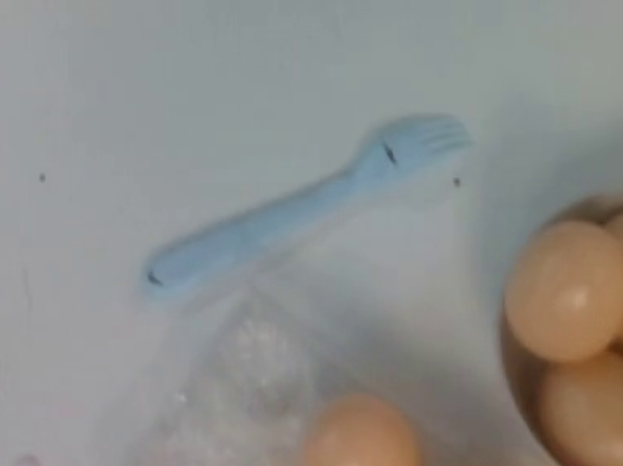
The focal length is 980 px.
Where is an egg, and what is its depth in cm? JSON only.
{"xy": [597, 403], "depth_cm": 35.0}
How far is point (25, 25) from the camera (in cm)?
52.3
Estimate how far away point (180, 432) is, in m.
0.40
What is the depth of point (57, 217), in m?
0.46
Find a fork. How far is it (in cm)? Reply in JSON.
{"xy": [410, 144], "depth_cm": 45.3}
